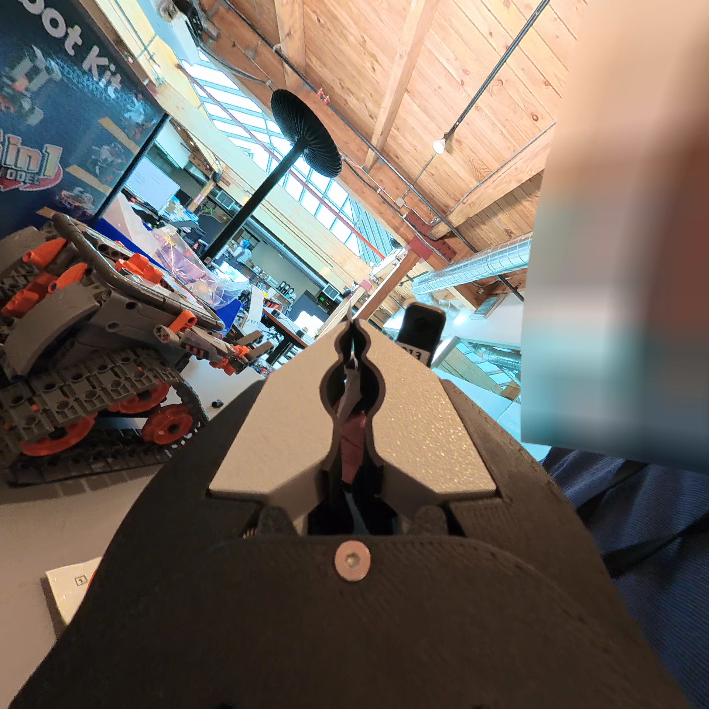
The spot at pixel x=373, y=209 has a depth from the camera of 13 feet.
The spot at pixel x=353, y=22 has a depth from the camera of 9 feet.
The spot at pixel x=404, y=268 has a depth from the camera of 14 feet.
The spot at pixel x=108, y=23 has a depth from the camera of 16 feet.
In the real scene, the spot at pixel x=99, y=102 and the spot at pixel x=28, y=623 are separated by 1 foot, point to point.
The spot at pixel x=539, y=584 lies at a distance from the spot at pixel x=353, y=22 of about 13 feet.
